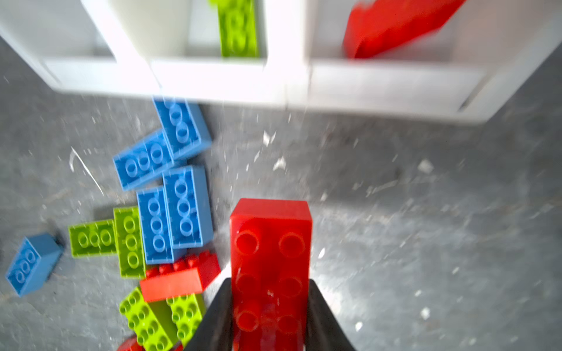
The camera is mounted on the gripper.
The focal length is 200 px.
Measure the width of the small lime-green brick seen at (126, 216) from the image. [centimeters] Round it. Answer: 3 centimeters.
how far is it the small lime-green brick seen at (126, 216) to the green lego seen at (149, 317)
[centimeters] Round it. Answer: 10 centimeters.
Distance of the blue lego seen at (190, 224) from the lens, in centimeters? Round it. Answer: 18 centimeters.
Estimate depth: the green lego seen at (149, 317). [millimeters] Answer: 192 millimeters.
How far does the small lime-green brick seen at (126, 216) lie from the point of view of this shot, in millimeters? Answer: 195 millimeters.
